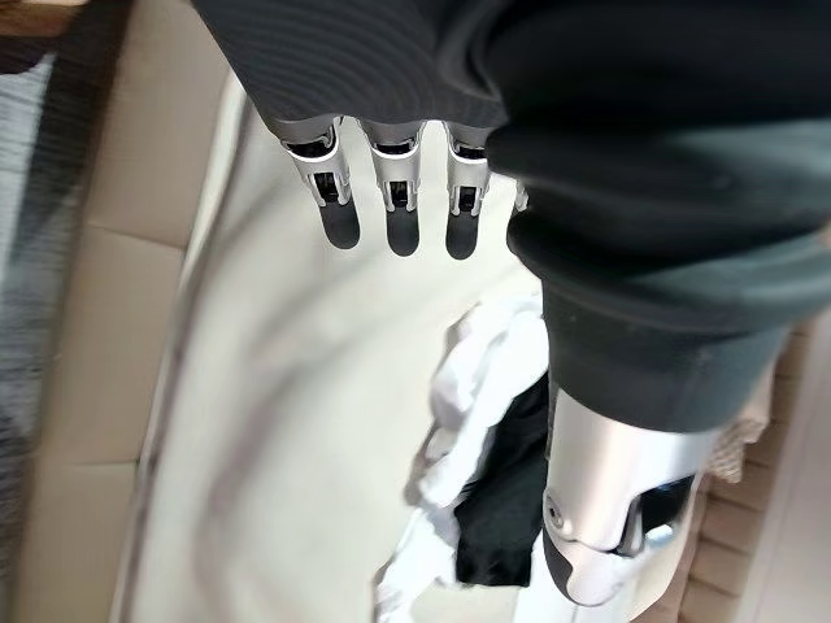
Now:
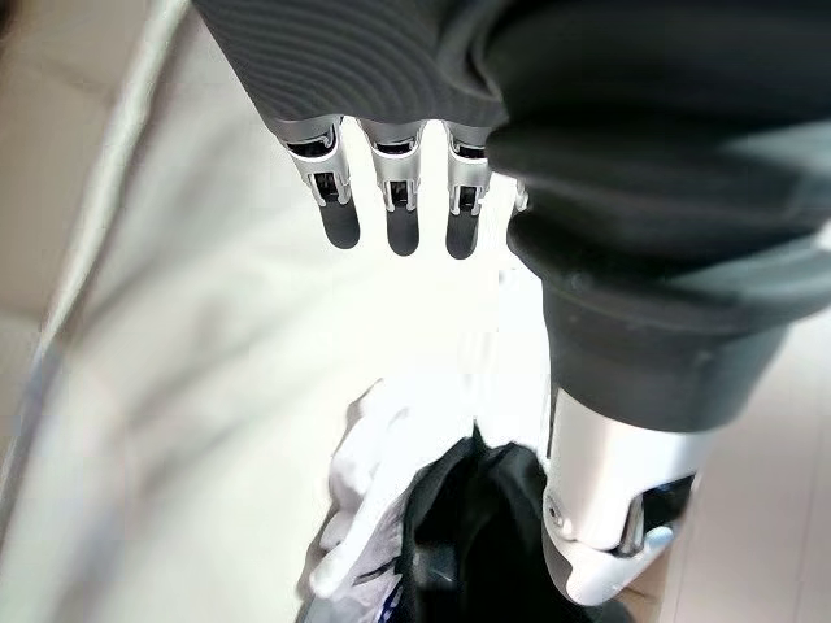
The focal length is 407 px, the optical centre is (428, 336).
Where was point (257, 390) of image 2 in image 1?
[368, 309]
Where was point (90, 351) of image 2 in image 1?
[224, 275]
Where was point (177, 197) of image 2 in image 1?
hidden
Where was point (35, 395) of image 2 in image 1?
[182, 314]
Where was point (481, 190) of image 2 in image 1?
on the gripper
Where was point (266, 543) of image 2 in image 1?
[379, 448]
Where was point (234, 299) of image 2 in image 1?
hidden
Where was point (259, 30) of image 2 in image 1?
on the gripper
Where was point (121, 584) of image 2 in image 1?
[262, 473]
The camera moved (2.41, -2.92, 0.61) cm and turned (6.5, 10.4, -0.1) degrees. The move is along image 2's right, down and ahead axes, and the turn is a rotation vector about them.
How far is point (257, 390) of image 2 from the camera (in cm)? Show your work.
Match in image 1: (368, 309)
Lens distortion: small
Without the rotation = (368, 309) rotated by (-6.5, -10.4, 0.1) degrees = (290, 355)
Disparity in y = 355 − 390 = -35 px
Pixels from centre = 355 − 336 = 19 px
Depth = (focal length × move down − pixels from centre × move ahead) ÷ disparity = (407 × (-2.92) − 19 × 0.61) ÷ (-35) = (-1188.44 − 11.59) ÷ (-35) = -1200.03 ÷ (-35) = 34.3 cm
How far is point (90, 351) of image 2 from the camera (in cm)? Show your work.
Match in image 1: (224, 275)
Lens distortion: small
Without the rotation = (224, 275) rotated by (-6.5, -10.4, 0.1) degrees = (124, 317)
Disparity in x = 124 − 90 = 34 px
Pixels from centre = 124 − 428 = -304 px
Depth = (focal length × move right − pixels from centre × move ahead) ÷ disparity = (407 × 2.41 − (-304) × 0.61) ÷ 34 = (980.87 − (-185.44)) ÷ 34 = 1166.31 ÷ 34 = 34.3 cm
